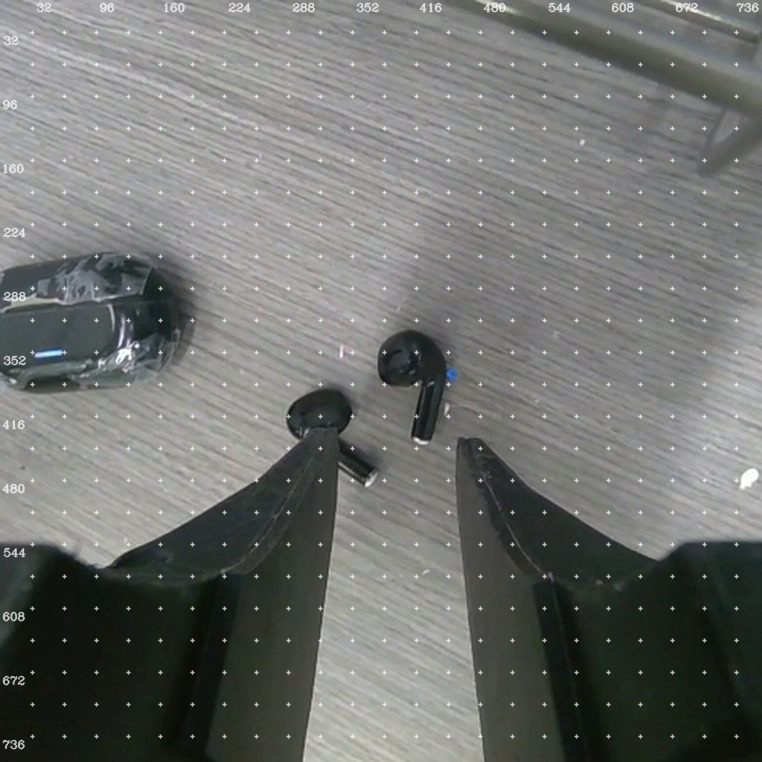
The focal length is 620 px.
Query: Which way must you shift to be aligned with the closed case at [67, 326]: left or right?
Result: left
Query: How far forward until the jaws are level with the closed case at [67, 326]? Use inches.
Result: 1.5 inches
